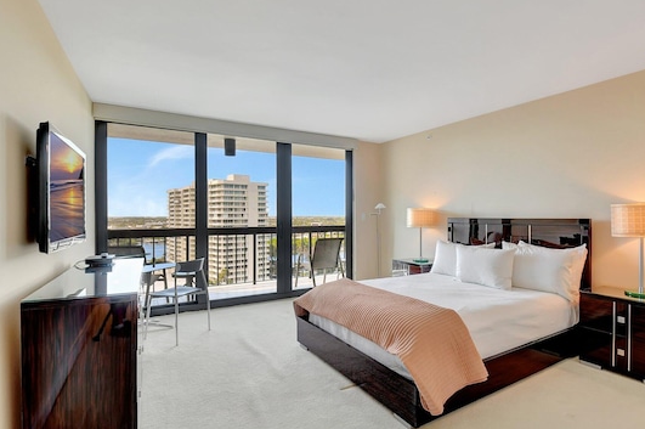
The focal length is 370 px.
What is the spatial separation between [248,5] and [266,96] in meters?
1.63

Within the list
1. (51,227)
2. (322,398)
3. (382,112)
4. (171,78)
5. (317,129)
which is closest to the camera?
(51,227)

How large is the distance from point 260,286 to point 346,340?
120 inches

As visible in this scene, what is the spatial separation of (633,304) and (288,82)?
11.0 ft

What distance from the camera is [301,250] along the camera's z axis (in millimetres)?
5782

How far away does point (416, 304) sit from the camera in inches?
102

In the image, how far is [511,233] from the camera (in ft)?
13.2

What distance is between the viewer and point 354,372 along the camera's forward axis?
2692mm

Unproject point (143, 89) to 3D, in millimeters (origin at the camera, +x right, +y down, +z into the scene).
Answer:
(-1721, -1215, 3719)

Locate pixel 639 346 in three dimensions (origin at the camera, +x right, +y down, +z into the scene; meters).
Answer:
(2.37, 0.99, 2.63)

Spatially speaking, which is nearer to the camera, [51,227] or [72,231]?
[51,227]

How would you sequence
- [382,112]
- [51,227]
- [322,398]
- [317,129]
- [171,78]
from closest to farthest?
[51,227] < [322,398] < [171,78] < [382,112] < [317,129]

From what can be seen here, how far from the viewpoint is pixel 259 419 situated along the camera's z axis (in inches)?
90.7

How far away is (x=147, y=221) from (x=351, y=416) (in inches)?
140

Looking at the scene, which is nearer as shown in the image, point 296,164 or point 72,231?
point 72,231

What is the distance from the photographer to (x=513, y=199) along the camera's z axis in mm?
4059

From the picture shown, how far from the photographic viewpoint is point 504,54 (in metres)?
2.73

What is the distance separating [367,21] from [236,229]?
11.7 feet

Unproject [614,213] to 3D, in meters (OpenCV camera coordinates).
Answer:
(2.35, -0.01, 2.85)

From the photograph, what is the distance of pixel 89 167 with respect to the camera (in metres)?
4.01

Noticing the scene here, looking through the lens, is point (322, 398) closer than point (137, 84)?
Yes

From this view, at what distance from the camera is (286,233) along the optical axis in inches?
217

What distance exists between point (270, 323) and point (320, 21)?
3183 millimetres
